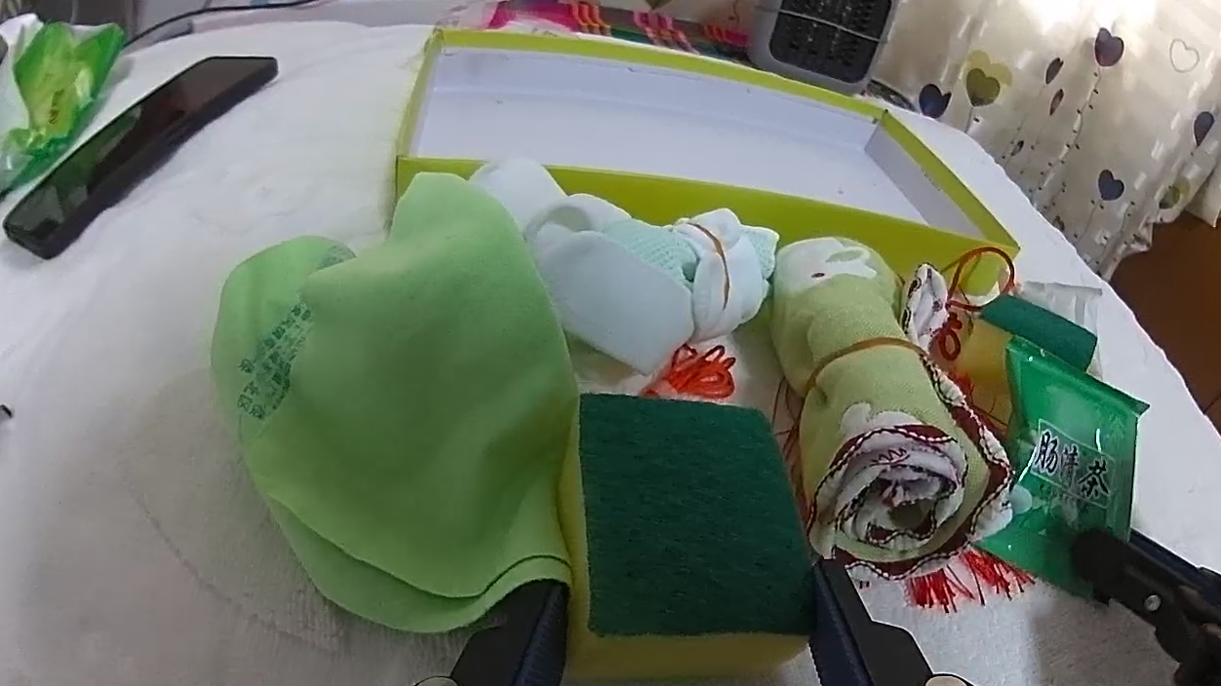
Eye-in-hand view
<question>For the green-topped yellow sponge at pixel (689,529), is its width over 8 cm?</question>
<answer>no</answer>
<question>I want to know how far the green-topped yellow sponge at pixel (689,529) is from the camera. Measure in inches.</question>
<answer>about 4.5 in</answer>
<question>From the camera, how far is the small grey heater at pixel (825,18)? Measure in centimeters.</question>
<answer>about 41.6 cm</answer>
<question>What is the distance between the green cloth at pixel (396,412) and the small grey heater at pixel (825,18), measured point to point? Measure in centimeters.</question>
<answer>about 49.0 cm</answer>
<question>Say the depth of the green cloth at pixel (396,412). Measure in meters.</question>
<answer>about 0.109 m</answer>
